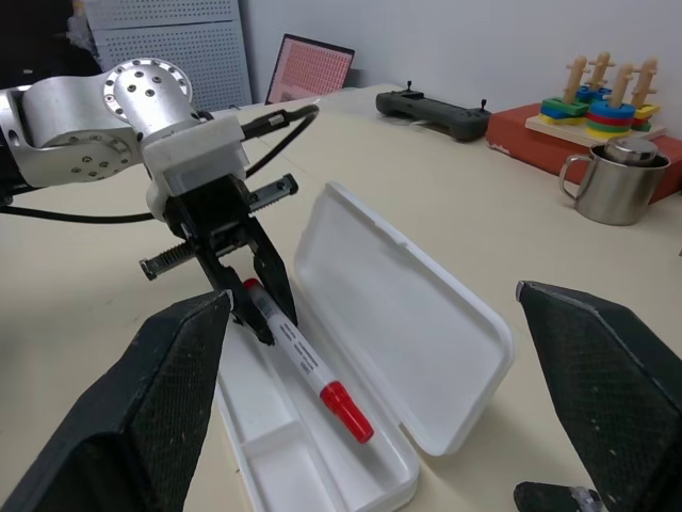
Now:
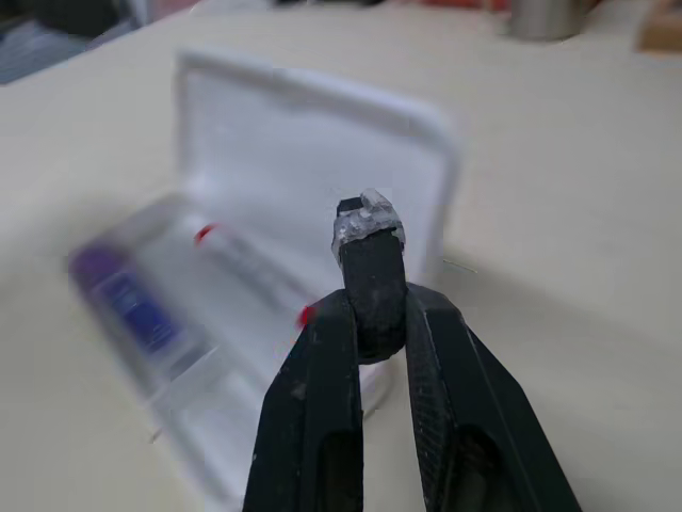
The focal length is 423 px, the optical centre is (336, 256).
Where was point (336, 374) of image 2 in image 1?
on the gripper
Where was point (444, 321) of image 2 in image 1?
on the gripper
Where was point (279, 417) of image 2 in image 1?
on the gripper
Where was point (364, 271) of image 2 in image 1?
moved
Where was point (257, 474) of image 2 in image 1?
on the gripper
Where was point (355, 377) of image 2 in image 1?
on the gripper
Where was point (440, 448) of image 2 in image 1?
on the gripper
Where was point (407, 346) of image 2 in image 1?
on the gripper
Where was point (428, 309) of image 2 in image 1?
on the gripper
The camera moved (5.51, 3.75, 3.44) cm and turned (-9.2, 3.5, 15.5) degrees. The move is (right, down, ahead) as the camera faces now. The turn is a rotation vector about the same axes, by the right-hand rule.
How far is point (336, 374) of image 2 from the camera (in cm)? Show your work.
Same point in image 1: it moves with the camera, so can't triangulate
Depth ≈ 6.7 cm
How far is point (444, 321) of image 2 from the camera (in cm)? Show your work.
Same point in image 1: it moves with the camera, so can't triangulate
Depth ≈ 7.8 cm
